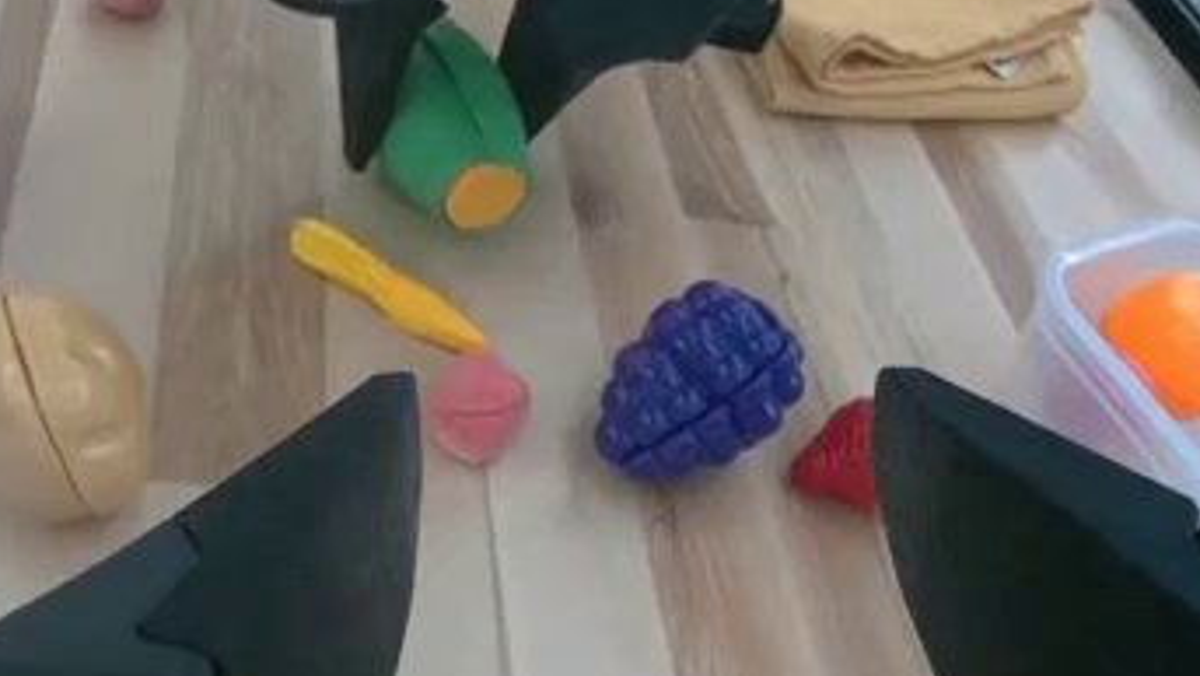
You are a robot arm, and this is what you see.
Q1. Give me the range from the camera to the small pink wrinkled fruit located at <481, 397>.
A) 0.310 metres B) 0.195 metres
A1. A

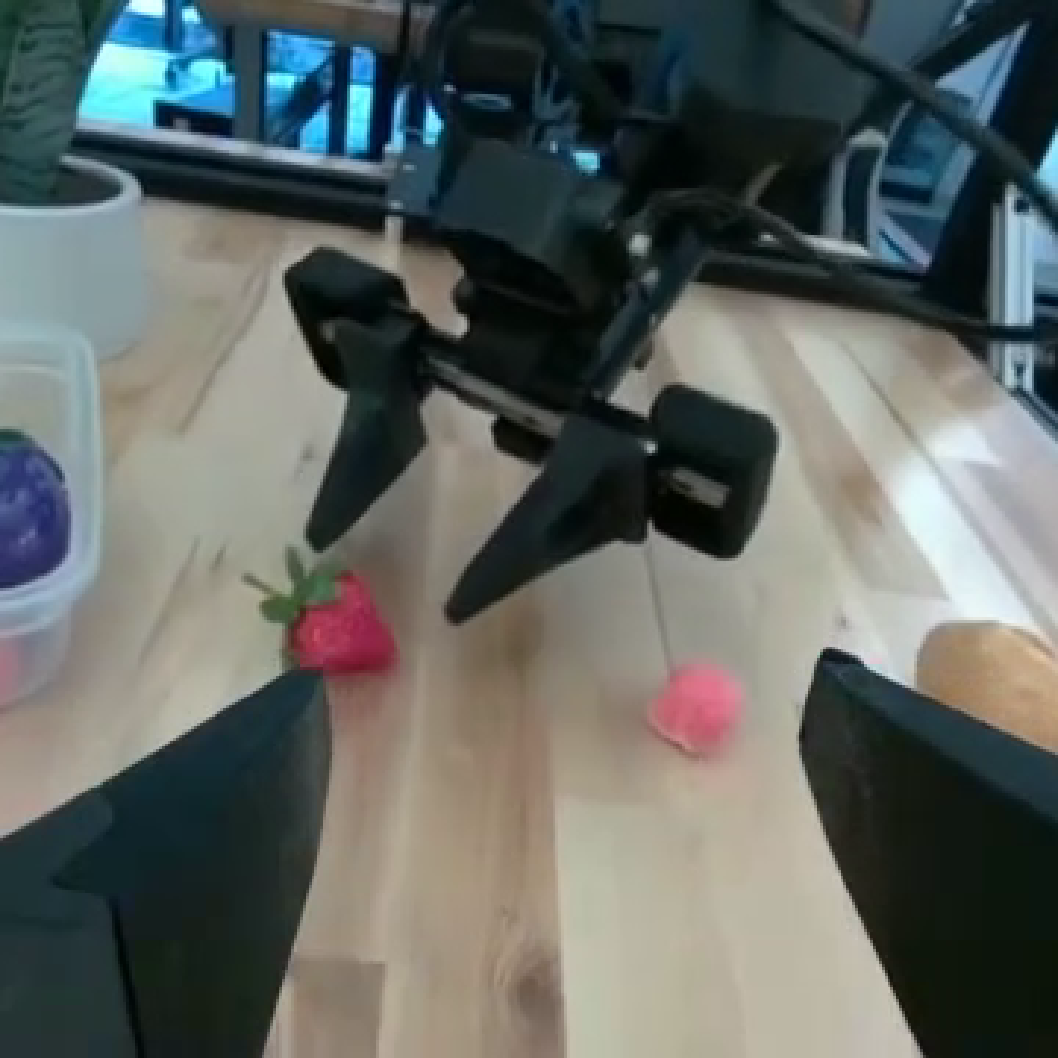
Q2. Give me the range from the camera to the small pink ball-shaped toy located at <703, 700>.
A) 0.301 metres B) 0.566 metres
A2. A

